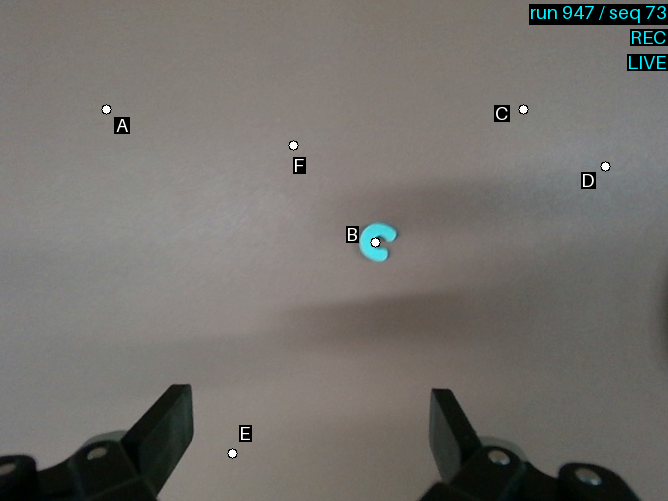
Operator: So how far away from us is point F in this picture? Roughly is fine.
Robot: 27 cm
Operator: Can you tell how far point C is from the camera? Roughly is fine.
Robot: 26 cm
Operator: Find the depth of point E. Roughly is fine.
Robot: 29 cm
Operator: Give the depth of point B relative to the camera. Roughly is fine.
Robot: 27 cm
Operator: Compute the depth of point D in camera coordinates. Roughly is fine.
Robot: 26 cm
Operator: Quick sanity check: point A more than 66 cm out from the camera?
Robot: No
